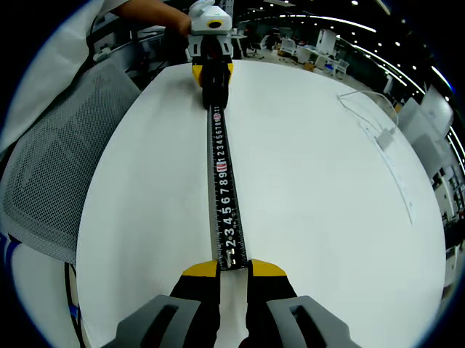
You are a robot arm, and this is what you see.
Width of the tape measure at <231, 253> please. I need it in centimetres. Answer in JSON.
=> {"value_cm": 2.2}
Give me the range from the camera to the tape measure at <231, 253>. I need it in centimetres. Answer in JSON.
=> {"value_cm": 11.7}
